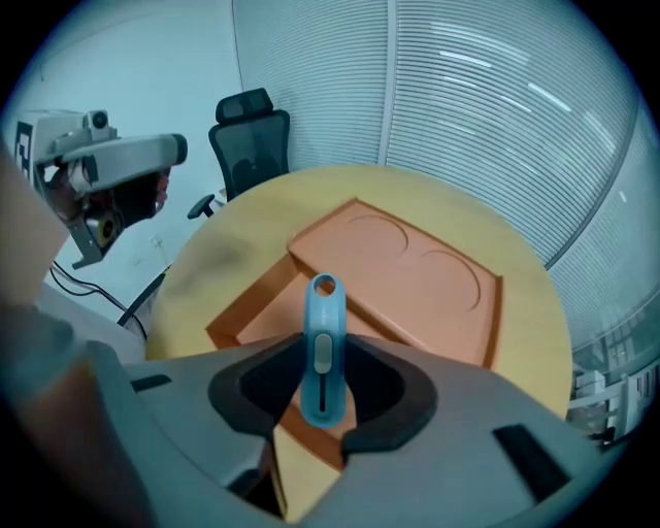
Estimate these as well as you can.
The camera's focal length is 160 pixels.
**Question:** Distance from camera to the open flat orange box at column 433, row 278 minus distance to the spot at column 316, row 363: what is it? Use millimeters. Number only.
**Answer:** 61

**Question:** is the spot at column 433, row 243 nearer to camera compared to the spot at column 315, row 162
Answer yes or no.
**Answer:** Yes.

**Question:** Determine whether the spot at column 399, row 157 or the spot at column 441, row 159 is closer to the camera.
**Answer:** spot at column 441, row 159

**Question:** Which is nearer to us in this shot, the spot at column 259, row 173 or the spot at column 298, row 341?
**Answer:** spot at column 298, row 341

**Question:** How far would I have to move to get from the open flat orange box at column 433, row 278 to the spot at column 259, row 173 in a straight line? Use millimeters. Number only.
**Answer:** 1123

